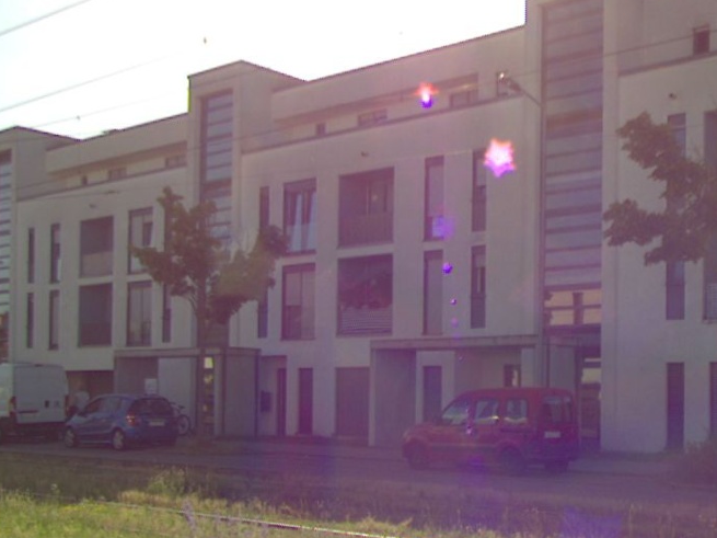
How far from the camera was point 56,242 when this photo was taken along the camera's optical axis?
48.7 metres

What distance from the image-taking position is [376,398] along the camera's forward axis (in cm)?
3003

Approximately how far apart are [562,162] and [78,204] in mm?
23455

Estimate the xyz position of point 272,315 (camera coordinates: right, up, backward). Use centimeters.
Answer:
(-291, -157, -3821)

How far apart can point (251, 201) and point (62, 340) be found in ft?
42.2

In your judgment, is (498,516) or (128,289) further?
(128,289)

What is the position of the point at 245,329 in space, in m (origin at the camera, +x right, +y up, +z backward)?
(-3.92, -2.08, -39.15)

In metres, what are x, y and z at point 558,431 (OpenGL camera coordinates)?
(3.99, -3.12, -21.27)

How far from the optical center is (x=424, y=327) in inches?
1313

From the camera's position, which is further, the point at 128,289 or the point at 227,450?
the point at 128,289

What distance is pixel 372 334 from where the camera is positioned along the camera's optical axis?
3491 centimetres

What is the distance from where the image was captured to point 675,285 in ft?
90.0

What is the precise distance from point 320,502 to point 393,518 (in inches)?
81.9

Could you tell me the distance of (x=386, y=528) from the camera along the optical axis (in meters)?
11.9

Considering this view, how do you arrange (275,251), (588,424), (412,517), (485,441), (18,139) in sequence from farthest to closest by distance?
(18,139)
(275,251)
(588,424)
(485,441)
(412,517)

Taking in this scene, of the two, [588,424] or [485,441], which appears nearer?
[485,441]

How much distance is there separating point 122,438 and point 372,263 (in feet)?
33.0

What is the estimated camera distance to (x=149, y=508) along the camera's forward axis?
14689 millimetres

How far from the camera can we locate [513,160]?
31.4 metres

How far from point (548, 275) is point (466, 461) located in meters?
10.2

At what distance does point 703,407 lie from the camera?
2645cm

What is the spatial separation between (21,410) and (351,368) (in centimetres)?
1033

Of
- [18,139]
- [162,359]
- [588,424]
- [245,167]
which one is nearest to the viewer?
[588,424]
